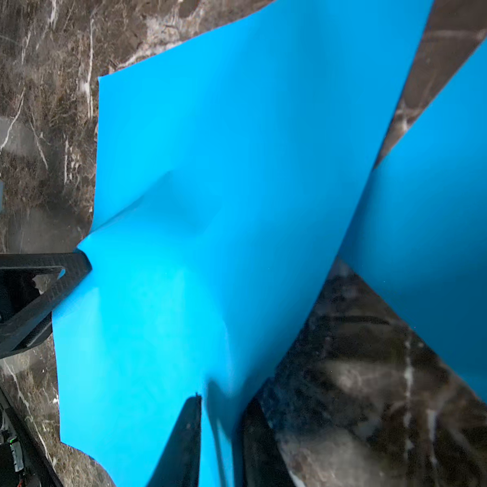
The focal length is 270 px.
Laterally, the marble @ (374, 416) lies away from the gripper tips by 5.2 cm right.
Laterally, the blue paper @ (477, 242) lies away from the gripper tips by 6.8 cm right.
